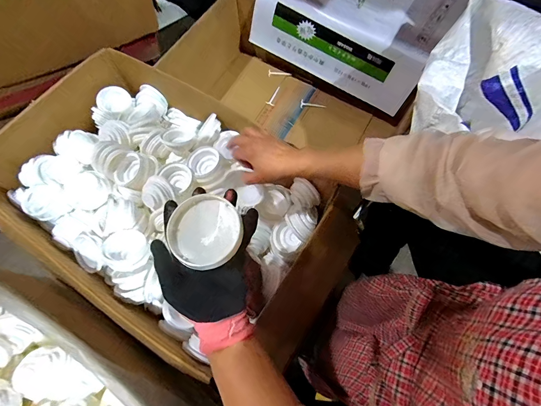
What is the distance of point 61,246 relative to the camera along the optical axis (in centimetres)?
60.9

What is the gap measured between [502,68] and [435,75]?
17.1 cm

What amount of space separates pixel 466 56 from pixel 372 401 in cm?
71.6

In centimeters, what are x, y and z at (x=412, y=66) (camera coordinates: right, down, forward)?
(42.2, -40.5, 84.6)

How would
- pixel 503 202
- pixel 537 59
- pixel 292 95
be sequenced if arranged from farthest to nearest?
1. pixel 292 95
2. pixel 537 59
3. pixel 503 202

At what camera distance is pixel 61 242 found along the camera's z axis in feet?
1.967

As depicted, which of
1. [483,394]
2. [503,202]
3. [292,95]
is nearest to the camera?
[483,394]

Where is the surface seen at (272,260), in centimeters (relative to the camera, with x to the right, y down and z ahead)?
(0.5, 13.5, 66.7)

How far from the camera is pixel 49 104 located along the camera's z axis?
704mm

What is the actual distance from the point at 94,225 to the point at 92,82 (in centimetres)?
38.1

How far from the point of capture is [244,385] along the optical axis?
11.67 inches

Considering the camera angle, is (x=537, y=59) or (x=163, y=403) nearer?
(x=163, y=403)

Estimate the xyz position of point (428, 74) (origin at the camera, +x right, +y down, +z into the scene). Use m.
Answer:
(0.361, -0.293, 0.650)

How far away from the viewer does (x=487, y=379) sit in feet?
0.732

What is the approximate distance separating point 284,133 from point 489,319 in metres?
0.850

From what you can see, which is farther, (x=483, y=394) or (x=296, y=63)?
(x=296, y=63)

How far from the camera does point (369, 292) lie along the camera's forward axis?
0.589 metres

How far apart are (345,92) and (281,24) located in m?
0.311

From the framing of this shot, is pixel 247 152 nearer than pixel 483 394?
No

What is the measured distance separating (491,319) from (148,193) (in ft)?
1.939

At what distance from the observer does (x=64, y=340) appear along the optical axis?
0.456 metres

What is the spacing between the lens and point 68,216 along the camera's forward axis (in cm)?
62.1

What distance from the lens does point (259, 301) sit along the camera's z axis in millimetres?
541
